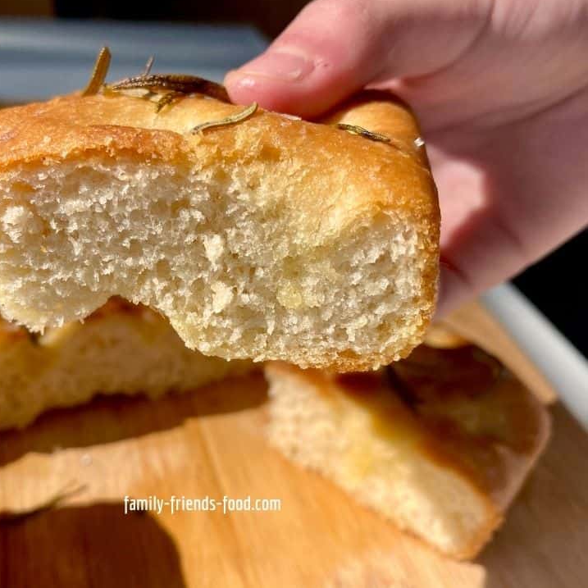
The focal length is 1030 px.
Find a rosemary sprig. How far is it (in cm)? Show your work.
Pixel: (174, 84)
Opposite edges: (109, 84), (225, 89)
Size in the image = √((225 − 109)² + (89 − 84)²) = 116 px
Physical size ≈ 2.3 cm
Depth = focal length × physical size / size in the image = 1030 × 2.3 / 116 = 20.4 cm
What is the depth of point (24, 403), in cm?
27.3
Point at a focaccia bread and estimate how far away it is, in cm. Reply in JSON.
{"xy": [206, 223], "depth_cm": 18.4}
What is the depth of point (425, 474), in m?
0.25
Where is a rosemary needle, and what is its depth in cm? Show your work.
Pixel: (228, 119)
Opposite edges: (192, 132), (258, 107)
Size in the image = √((258 − 192)² + (132 − 107)²) = 71 px
Physical size ≈ 1.3 cm
Depth = focal length × physical size / size in the image = 1030 × 1.3 / 71 = 18.9 cm
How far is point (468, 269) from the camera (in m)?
0.28
